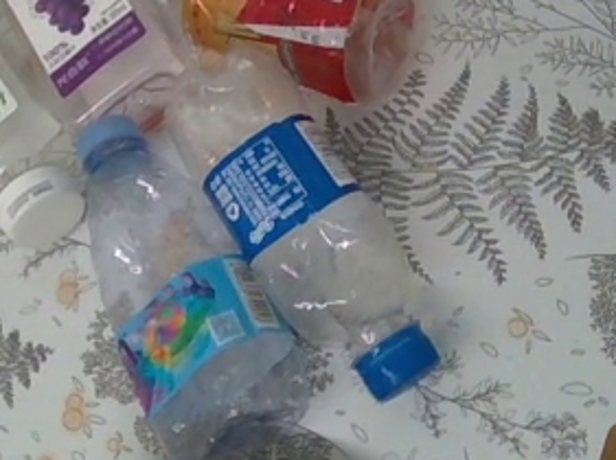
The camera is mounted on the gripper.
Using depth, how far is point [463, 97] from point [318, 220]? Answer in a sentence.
A straight line from point [463, 97] to point [318, 220] would be 100 mm long.
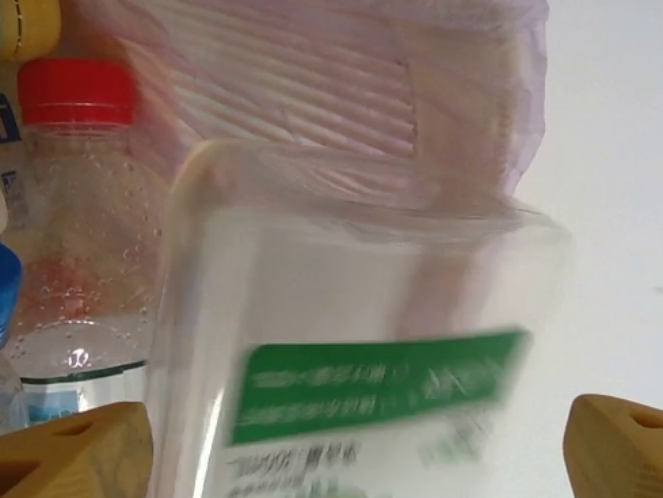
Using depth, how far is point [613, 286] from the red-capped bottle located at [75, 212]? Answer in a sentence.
A straight line from point [613, 286] to the red-capped bottle located at [75, 212] would be 348 mm long.
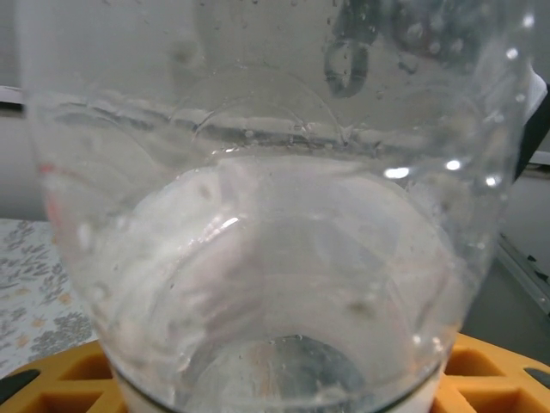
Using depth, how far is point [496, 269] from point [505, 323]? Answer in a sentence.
A straight line from point [496, 269] to point [505, 323] would be 124 mm long.
